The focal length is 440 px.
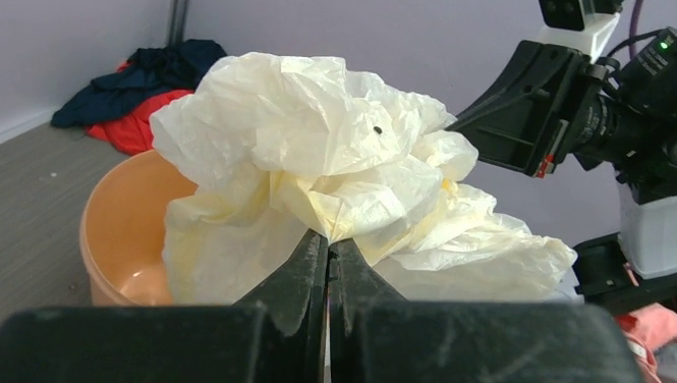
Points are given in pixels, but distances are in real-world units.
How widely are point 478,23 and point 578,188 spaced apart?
0.353 m

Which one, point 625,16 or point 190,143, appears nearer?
point 190,143

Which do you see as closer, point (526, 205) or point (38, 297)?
point (38, 297)

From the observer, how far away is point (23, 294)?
603mm

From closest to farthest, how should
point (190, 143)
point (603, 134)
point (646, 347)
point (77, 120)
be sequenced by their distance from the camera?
point (190, 143) → point (603, 134) → point (646, 347) → point (77, 120)

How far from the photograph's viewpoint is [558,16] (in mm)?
344

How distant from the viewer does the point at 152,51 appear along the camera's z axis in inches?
37.23

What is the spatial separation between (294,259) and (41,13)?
805mm

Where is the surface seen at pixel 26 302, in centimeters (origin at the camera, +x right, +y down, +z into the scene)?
(-42.8, 15.2, 59.8)

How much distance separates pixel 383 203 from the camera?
155 millimetres

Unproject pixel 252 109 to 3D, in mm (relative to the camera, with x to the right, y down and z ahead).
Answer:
(-32, -31, 164)

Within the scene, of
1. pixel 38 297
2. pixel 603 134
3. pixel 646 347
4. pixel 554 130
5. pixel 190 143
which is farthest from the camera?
pixel 646 347

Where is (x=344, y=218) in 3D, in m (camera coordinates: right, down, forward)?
(0.002, 0.008, 0.141)

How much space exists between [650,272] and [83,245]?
641 mm

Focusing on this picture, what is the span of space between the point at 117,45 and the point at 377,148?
0.891 meters

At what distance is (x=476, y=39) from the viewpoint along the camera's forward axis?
29.01 inches

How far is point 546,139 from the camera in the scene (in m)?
0.338

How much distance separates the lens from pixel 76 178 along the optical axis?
74.5 centimetres

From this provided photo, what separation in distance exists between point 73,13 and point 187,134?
2.474 ft

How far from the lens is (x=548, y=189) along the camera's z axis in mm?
833

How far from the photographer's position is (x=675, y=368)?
723 mm

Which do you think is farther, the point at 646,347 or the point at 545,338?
the point at 646,347

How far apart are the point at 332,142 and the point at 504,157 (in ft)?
0.776
